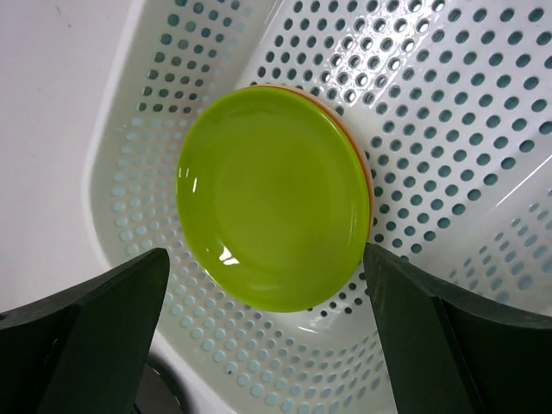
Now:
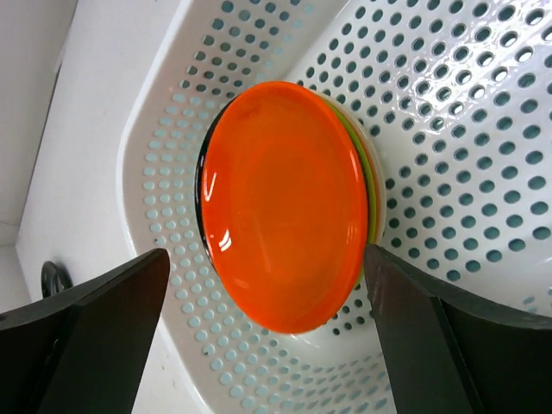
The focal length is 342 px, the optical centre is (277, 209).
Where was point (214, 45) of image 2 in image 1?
[165, 61]
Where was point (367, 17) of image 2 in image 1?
[306, 10]
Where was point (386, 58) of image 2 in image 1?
[333, 43]
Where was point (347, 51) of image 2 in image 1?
[293, 44]
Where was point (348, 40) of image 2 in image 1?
[293, 34]
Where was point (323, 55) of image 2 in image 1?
[270, 53]
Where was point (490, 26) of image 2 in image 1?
out of view
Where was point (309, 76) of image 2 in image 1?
[261, 75]
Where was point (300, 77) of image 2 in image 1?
[252, 78]
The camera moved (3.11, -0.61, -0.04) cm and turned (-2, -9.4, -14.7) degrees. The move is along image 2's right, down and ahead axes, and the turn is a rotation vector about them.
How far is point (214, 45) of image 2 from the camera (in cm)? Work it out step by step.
In image 1: (165, 61)
Lens distortion: small
Corrected for the turn = (165, 61) rotated by (2, 9.4, 14.7) degrees = (264, 35)
Disparity in x = 264 - 214 = 50 px
Pixels from centre = 264 - 277 = -13 px
Depth = (focal length * move right - pixels from centre * move ahead) / disparity = (342 * 3.11 - (-13) * (-0.04)) / 50 = (1063.62 - 0.52) / 50 = 1063.1 / 50 = 21.3 cm
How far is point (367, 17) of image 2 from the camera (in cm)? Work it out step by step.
In image 1: (306, 10)
Lens distortion: small
Corrected for the turn = (306, 10) rotated by (2, 9.4, 14.7) degrees = (420, 7)
Disparity in x = 420 - 367 = 53 px
Pixels from centre = 420 - 277 = 143 px
Depth = (focal length * move right - pixels from centre * move ahead) / disparity = (342 * 3.11 - 143 * (-0.04)) / 53 = (1063.62 - (-5.72)) / 53 = 1069.34 / 53 = 20.2 cm
